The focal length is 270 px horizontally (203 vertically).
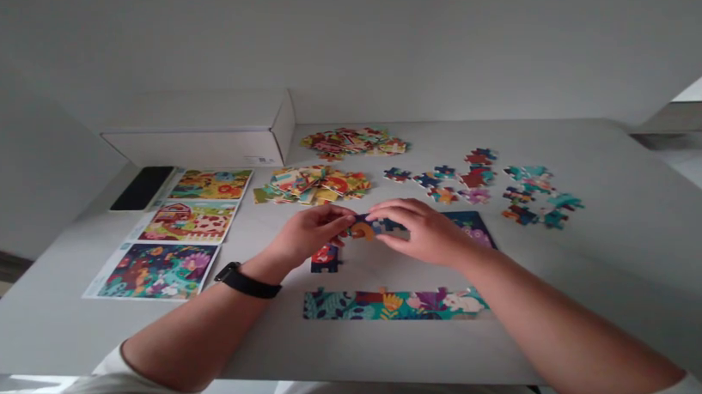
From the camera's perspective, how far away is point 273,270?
0.338m

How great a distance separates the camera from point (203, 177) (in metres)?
0.597

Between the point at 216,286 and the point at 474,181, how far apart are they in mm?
530

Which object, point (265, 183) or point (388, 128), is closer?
point (265, 183)

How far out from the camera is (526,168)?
0.615m

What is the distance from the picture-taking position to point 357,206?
0.535m

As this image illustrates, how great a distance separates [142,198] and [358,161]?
477 mm

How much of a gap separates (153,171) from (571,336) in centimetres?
80.3

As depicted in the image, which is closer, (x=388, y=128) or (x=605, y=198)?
(x=605, y=198)

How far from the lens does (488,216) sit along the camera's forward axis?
509 mm

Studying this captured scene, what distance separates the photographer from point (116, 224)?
0.501 metres

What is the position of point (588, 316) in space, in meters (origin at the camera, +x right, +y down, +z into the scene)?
(0.246, 0.165, 0.289)

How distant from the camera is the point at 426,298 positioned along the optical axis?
0.398 metres

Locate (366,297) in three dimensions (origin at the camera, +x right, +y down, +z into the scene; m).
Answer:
(0.022, 0.197, 0.395)

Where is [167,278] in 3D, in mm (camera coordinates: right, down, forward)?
(-296, 173, 418)

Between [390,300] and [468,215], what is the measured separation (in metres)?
0.253

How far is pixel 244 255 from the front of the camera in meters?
0.448

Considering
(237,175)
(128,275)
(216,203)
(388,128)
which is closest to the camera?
(128,275)

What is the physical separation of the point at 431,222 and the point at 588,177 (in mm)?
486

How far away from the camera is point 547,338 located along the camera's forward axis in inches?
11.48

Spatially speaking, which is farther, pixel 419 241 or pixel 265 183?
pixel 265 183

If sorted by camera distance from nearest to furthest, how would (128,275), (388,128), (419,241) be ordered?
(419,241) < (128,275) < (388,128)

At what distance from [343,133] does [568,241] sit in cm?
54.6
